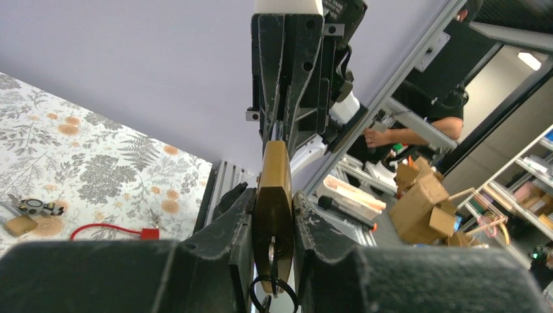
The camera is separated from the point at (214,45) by 0.71 m.
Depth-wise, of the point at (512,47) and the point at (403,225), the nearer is the point at (403,225).
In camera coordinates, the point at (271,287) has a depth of 0.11 m.
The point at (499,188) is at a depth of 3.53 m.
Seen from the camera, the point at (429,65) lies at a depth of 0.85 m.
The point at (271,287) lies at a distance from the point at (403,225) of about 3.32 m.
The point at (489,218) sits 3.43 m from the camera.
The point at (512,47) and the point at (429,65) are 4.63 m apart.
